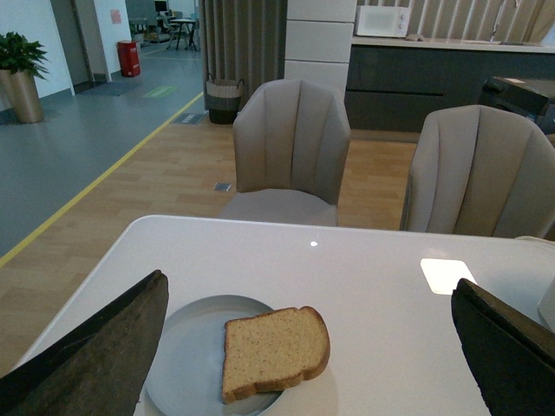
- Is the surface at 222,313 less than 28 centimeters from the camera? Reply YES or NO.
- NO.
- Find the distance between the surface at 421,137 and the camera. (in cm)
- Estimated at 117 centimeters.
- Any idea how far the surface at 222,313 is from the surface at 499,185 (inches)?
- Close to 43 inches.
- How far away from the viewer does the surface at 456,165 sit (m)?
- 1.18 meters.
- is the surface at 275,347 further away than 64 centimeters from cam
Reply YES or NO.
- NO.
